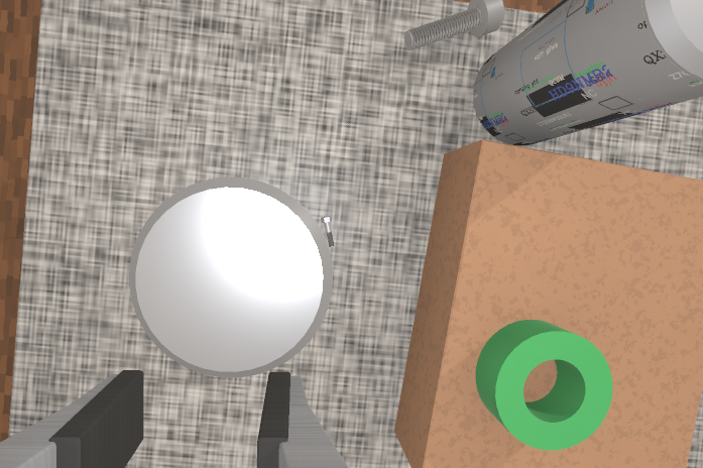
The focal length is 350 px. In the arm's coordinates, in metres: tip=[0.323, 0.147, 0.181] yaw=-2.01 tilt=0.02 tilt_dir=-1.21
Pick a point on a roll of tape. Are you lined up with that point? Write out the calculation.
Roll of tape: at (568, 395)
Spot straight below the gripper: (249, 308)
Gap right in the picture ~ 0.174 m
Gap up in the picture ~ -0.029 m
Picture right, in the arm's axes = (cos(yaw), sin(yaw)) = (cos(-2.01), sin(-2.01)) = (-0.425, -0.905)
Picture up, in the arm's axes = (-sin(yaw), cos(yaw)) = (0.905, -0.425)
Move = gap right * picture right + gap up * picture up = 0.174 * (-0.425, -0.905) + (-0.029) * (0.905, -0.425) = (-0.100, -0.145) m
Target = tip + move = (0.323, 0.147) + (-0.100, -0.145) = (0.223, 0.002) m
Length of the move = sqrt((-0.100)**2 + (-0.145)**2) = 0.176 m
Lined up (within 0.02 m)? 0.176 >= 0.02, so no
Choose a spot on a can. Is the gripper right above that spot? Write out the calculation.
Can: at (231, 276)
Spot straight below the gripper: (249, 308)
Gap right in the picture ~ 0.006 m, ignoring height (the point only appears left of the landing spot because of the viewpoint)
Gap up in the picture ~ 0.041 m
Picture right, in the arm's axes = (cos(yaw), sin(yaw)) = (cos(-2.01), sin(-2.01)) = (-0.425, -0.905)
Picture up, in the arm's axes = (-sin(yaw), cos(yaw)) = (0.905, -0.425)
Move = gap right * picture right + gap up * picture up = 0.006 * (-0.425, -0.905) + 0.041 * (0.905, -0.425) = (0.035, -0.023) m
Target = tip + move = (0.323, 0.147) + (0.035, -0.023) = (0.358, 0.124) m
Length of the move = sqrt(0.035**2 + (-0.023)**2) = 0.042 m
Lined up (within 0.02 m)? 0.042 >= 0.02, so no
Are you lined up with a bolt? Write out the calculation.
Bolt: at (328, 229)
Spot straight below the gripper: (249, 308)
Gap right in the picture ~ 0.051 m
Gap up in the picture ~ 0.054 m
Picture right, in the arm's axes = (cos(yaw), sin(yaw)) = (cos(-2.01), sin(-2.01)) = (-0.425, -0.905)
Picture up, in the arm's axes = (-sin(yaw), cos(yaw)) = (0.905, -0.425)
Move = gap right * picture right + gap up * picture up = 0.051 * (-0.425, -0.905) + 0.054 * (0.905, -0.425) = (0.027, -0.069) m
Target = tip + move = (0.323, 0.147) + (0.027, -0.069) = (0.350, 0.078) m
Length of the move = sqrt(0.027**2 + (-0.069)**2) = 0.074 m
Lined up (within 0.02 m)? 0.074 >= 0.02, so no
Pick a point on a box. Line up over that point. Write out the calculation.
Box: at (578, 276)
Spot straight below the gripper: (249, 308)
Gap right in the picture ~ 0.185 m
Gap up in the picture ~ 0.033 m
Picture right, in the arm's axes = (cos(yaw), sin(yaw)) = (cos(-2.01), sin(-2.01)) = (-0.425, -0.905)
Picture up, in the arm's axes = (-sin(yaw), cos(yaw)) = (0.905, -0.425)
Move = gap right * picture right + gap up * picture up = 0.185 * (-0.425, -0.905) + 0.033 * (0.905, -0.425) = (-0.049, -0.181) m
Target = tip + move = (0.323, 0.147) + (-0.049, -0.181) = (0.274, -0.034) m
Length of the move = sqrt((-0.049)**2 + (-0.181)**2) = 0.188 m
Lined up before moving (within 0.02 m)? 0.188 >= 0.02, so no
